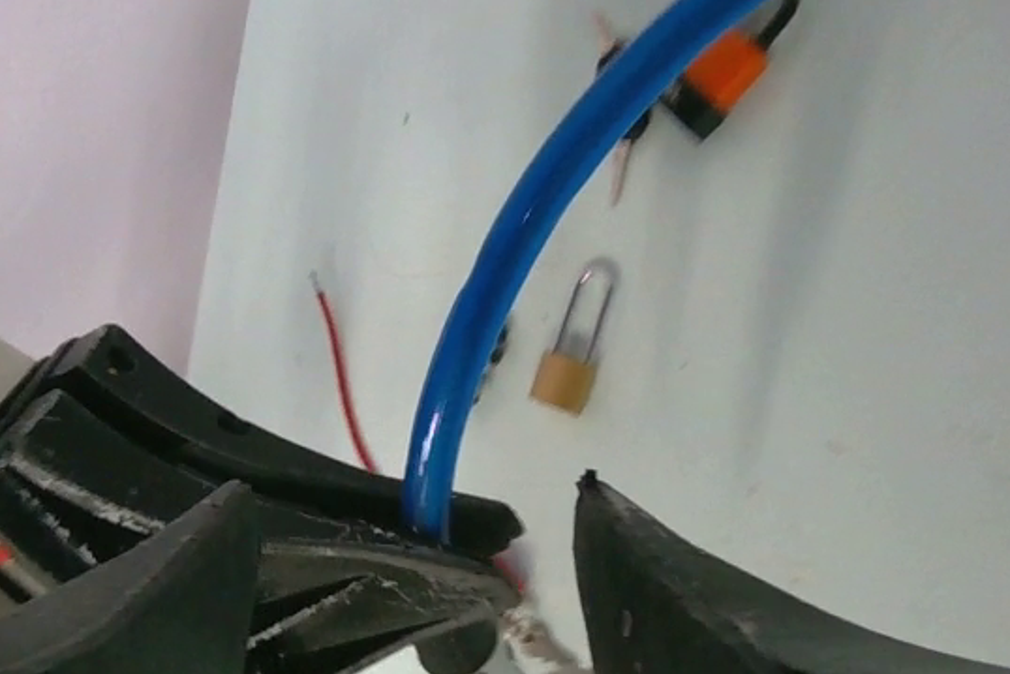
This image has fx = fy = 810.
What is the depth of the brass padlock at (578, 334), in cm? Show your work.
Actual size: about 7.7 cm
Edges: (555, 406), (604, 260)
Apparent size = sqrt((604 - 555)^2 + (406 - 260)^2) = 154 px
Depth = focal length * actual size / apparent size = 810 * 7.7 / 154 = 40.5 cm
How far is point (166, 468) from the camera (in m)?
0.189
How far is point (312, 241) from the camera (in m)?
0.593
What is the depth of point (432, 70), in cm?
51.5
